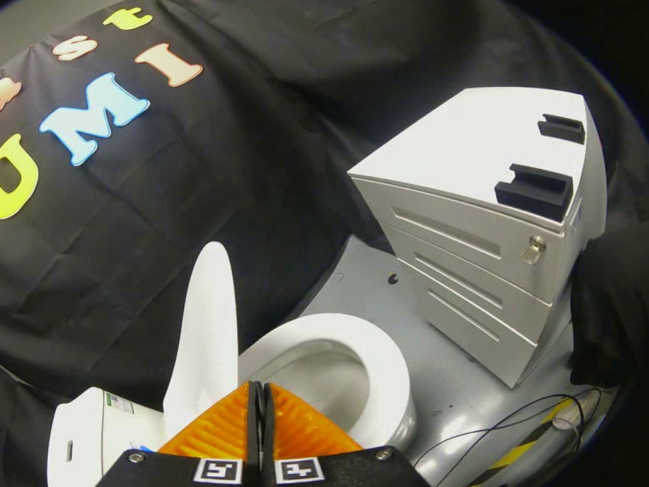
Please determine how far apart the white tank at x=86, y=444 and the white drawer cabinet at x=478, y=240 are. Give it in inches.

around 26.4 in

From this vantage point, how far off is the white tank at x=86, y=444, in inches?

around 7.6 in

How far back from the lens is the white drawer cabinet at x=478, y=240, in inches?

around 12.7 in

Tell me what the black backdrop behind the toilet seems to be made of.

Dark fabric

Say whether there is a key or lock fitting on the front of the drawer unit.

Yes, there is a metal lock fitting on the front of the top drawer.

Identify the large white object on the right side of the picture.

It is a white cabinet with three drawers.

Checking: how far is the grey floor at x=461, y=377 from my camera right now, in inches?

around 24.4 in

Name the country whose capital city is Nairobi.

Kenya

